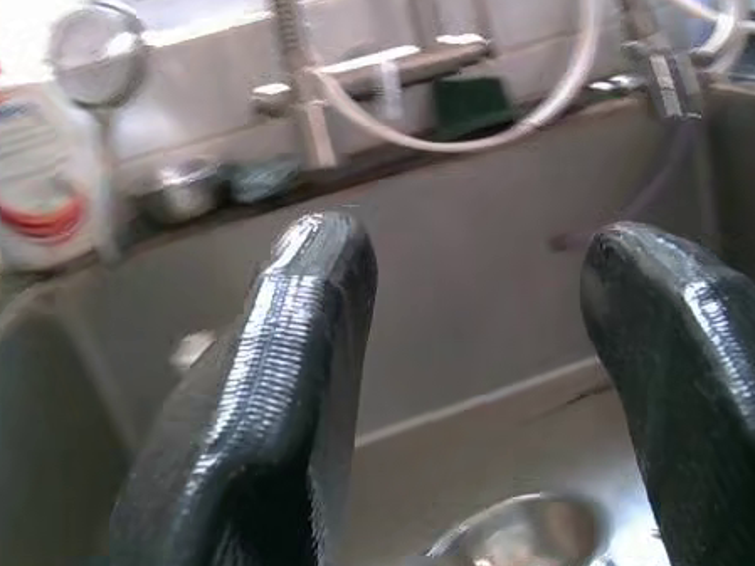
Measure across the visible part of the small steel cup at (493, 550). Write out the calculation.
Physical span: about 10.2 cm
Edges: (429, 550), (604, 550)
Span in the image = 604 - 429 = 175 px
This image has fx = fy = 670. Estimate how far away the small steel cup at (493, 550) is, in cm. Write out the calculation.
Distance from the camera = focal length * physical span / span in the image = 670 * 10.2 / 175 = 39.1 cm
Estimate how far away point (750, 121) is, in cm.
47.1
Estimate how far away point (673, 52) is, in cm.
40.1
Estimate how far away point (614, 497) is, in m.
0.442
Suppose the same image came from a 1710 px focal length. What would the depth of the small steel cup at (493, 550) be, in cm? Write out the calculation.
Distance from the camera = focal length * physical span / span in the image = 1710 * 10.2 / 175 = 99.7 cm
